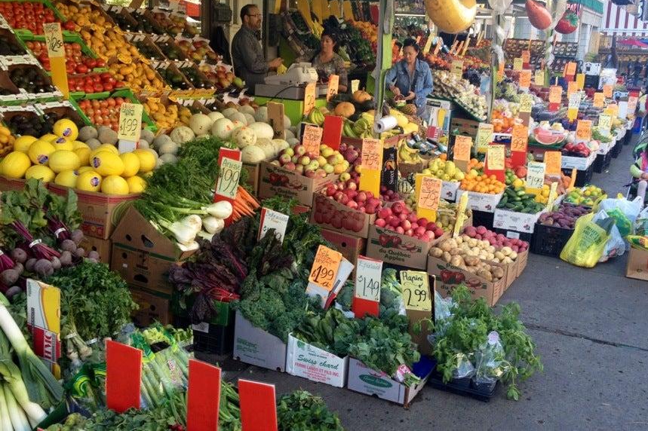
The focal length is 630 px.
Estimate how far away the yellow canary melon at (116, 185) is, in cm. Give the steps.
Edge pixels: (100, 186), (128, 186)
True span ≈ 18.8 cm
Span in the image = 128 - 100 = 28 px
Distance from the camera = focal length * true span / span in the image = 630 * 18.8 / 28 = 423.0 cm
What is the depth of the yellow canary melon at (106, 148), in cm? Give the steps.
Edge pixels: (94, 148), (118, 151)
True span ≈ 17.3 cm
Span in the image = sqrt((118 - 94)^2 + (151 - 148)^2) = 24 px
Distance from the camera = focal length * true span / span in the image = 630 * 17.3 / 24 = 454.1 cm
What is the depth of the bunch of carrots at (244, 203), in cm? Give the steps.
Edge pixels: (238, 185), (238, 219)
True span ≈ 25.0 cm
Span in the image = 219 - 185 = 34 px
Distance from the camera = focal length * true span / span in the image = 630 * 25.0 / 34 = 463.2 cm
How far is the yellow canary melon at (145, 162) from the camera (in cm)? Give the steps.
Edge pixels: (145, 149), (145, 173)
True span ≈ 17.4 cm
Span in the image = 173 - 149 = 24 px
Distance from the camera = focal length * true span / span in the image = 630 * 17.4 / 24 = 456.8 cm
